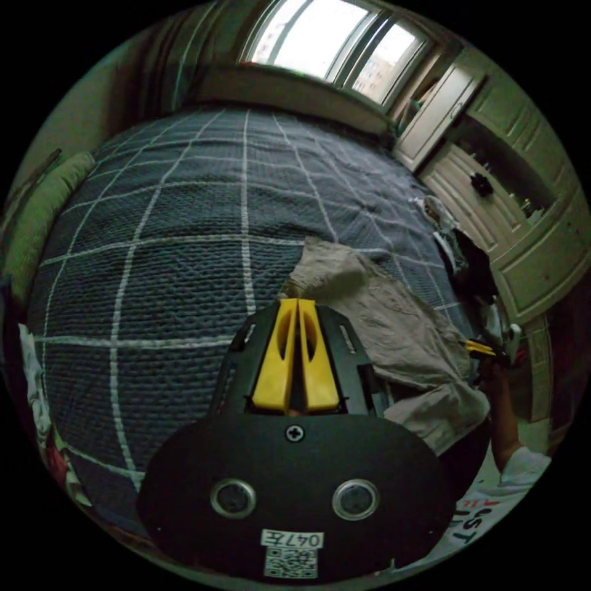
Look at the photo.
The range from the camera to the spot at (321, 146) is 754mm.
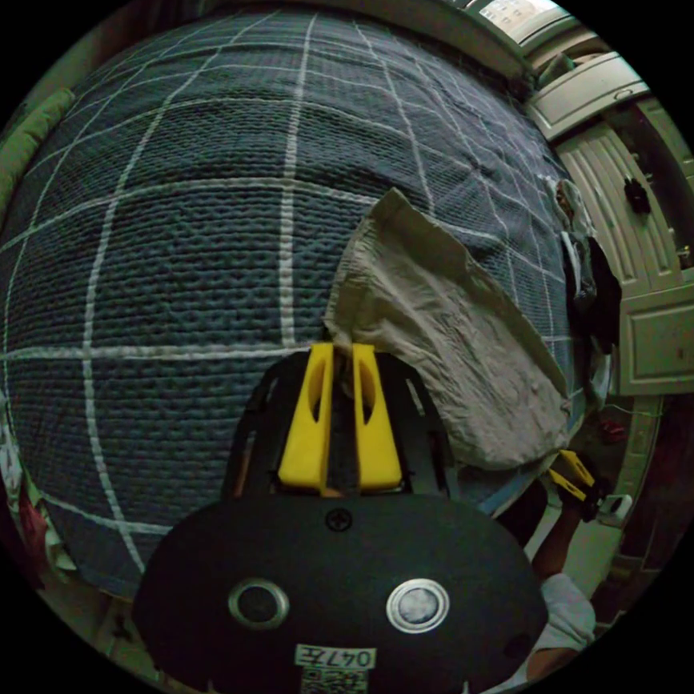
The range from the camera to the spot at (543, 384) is 357mm.
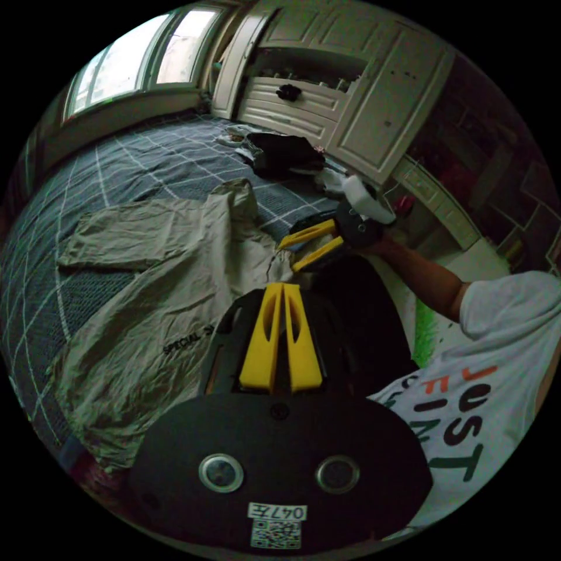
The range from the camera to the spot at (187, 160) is 567mm.
